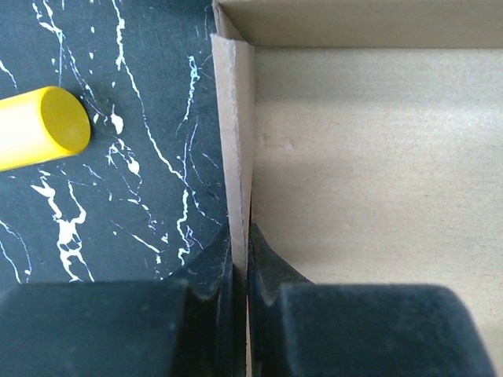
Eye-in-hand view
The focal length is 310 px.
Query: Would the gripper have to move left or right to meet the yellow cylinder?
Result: left
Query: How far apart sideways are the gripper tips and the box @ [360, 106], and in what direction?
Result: 47 mm to the right
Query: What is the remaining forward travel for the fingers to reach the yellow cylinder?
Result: roughly 16 mm
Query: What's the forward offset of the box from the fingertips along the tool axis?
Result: roughly 24 mm
